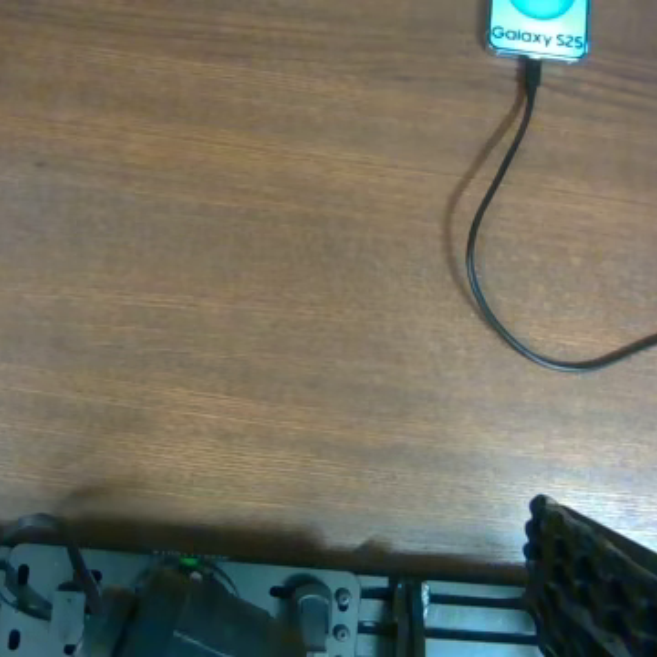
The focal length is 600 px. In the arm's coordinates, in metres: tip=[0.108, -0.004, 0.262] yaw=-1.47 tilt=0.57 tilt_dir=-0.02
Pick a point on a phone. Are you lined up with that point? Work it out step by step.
Phone: at (537, 28)
Where the gripper would land: (217, 432)
Gap right in the picture ≈ 0.213 m
Gap up in the picture ≈ 0.274 m
Picture right, in the arm's axes = (cos(yaw), sin(yaw)) = (cos(-1.47), sin(-1.47)) = (0.101, -0.995)
Picture up, in the arm's axes = (-sin(yaw), cos(yaw)) = (0.995, 0.101)
Move = gap right × picture right + gap up × picture up = 0.213 × (0.101, -0.995) + 0.274 × (0.995, 0.101) = (0.294, -0.184) m
New position = tip + move = (0.108, -0.004) + (0.294, -0.184) = (0.402, -0.188) m
Distance to move = √(0.294² + (-0.184)²) = 0.347 m
Lined up (within 0.02 m)? 0.347 ≥ 0.02, so no
